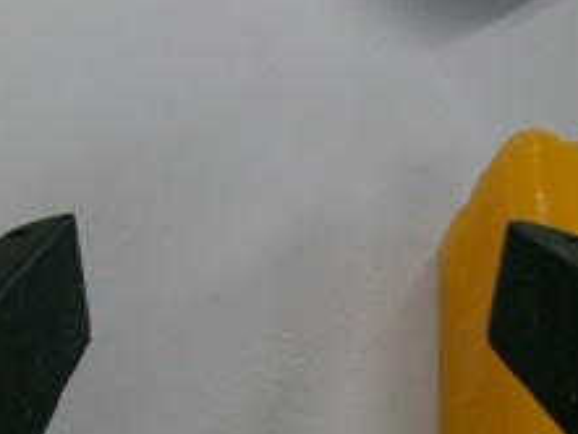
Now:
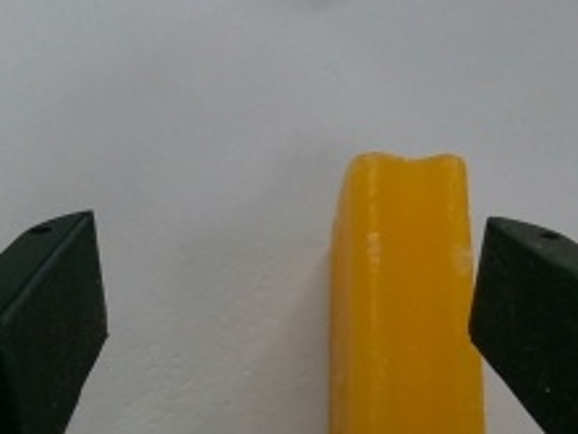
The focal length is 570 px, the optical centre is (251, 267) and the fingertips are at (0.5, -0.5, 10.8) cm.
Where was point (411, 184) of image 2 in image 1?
[569, 160]
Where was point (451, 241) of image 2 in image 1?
out of view
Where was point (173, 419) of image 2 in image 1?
[282, 392]
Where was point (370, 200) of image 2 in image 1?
[534, 167]
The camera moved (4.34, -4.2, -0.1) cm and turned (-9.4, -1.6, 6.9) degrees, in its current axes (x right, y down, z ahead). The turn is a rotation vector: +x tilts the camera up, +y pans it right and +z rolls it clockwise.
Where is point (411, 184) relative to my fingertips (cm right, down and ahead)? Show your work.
Same point in image 1: (569, 160)
Lens distortion: small
Corrected for the turn = (569, 160) rotated by (9.4, 1.6, -6.9) degrees = (585, 15)
Parallax in x = 585 - 411 = 174 px
Pixels from centre = 585 - 251 = 334 px
Depth = (focal length · move right - pixels from centre · move ahead) / parallax = (570 · 4.34 - 334 · (-0.1)) / 174 = (2473.8 - (-33.4)) / 174 = 2507.2 / 174 = 14.4 cm
Right of the camera = (x - centre x) · depth / focal length = (411 - 251) · 14.4 / 570 = 4.0 cm
Down from the camera = (y - centre y) · depth / focal length = (184 - 267) · 14.4 / 570 = -2.1 cm
From the fingertips = (right, down, depth) - fingertips = (4.0, -2.1, 14.4) - (0.5, -0.5, 10.8) = (3.5, -1.6, 3.6) cm
Is that point where the fingertips would close? no
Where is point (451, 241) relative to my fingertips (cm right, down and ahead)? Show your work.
Same point in image 1: out of view, so can't triangulate
Depth ≈ 13.6 cm
Right of the camera = (x - centre x) · depth / focal length = (451 - 251) · 13.6 / 570 = 4.8 cm
Down from the camera = (y - centre y) · depth / focal length = (241 - 267) · 13.6 / 570 = -0.6 cm
From the fingertips = (right, down, depth) - fingertips = (4.8, -0.6, 13.6) - (0.5, -0.5, 10.8) = (4.3, -0.1, 2.8) cm
Is that point where the fingertips would close? no
